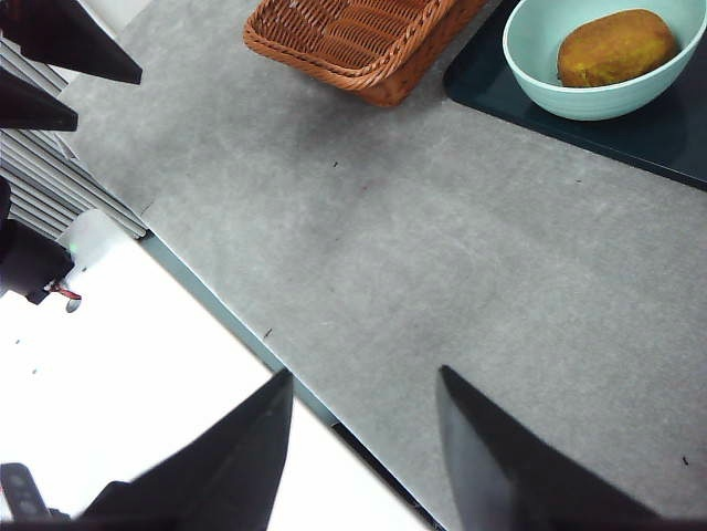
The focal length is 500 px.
What's the depth to the point at (x=612, y=330)?
29.0 centimeters

distance camera the point at (x=101, y=497)
34.3 centimeters

For this image, is the golden fruit at (x=616, y=47) less than 10 centimeters away from the camera? Write 1 for yes and 0 for no.
0

